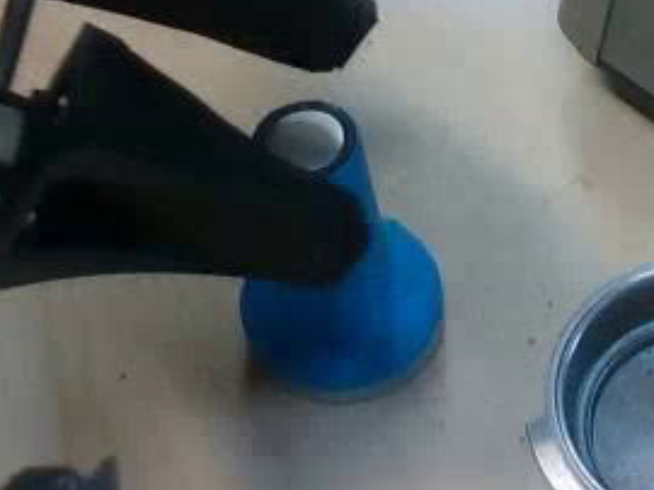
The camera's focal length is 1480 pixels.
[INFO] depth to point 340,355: 35cm.
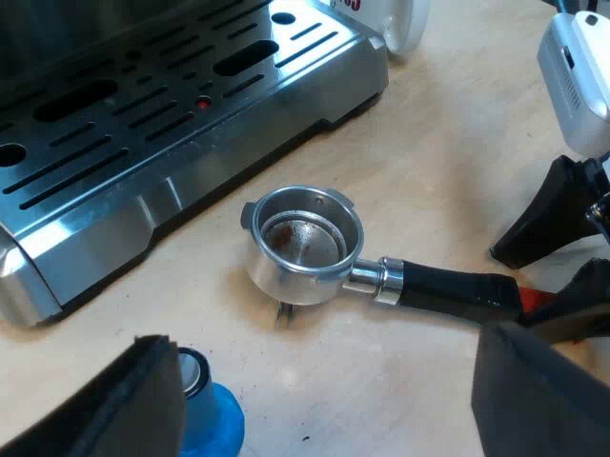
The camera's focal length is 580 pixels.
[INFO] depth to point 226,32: 42cm.
